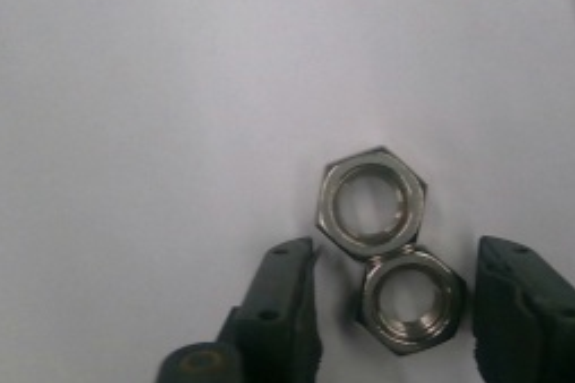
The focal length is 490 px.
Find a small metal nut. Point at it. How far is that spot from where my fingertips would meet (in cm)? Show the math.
Where the fingertips would meet: pixel (390, 282), depth ≈ 11.2 cm
Small metal nut: pixel (374, 162), depth ≈ 9.6 cm
Ahead = object depth - fingertip depth = 9.6 - 11.2 = -1.6 cm
Right of the fingertips ≈ -0.4 cm
Down from the fingertips ≈ -2.5 cm
Straight-line distance = sqrt(ahead^2 + right^2 + down^2) = sqrt((-1.6)^2 + (-0.4)^2 + (-2.5)^2) = 3.0 cm
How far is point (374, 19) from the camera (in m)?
0.102
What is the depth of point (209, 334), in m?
0.108
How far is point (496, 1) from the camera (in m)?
0.103
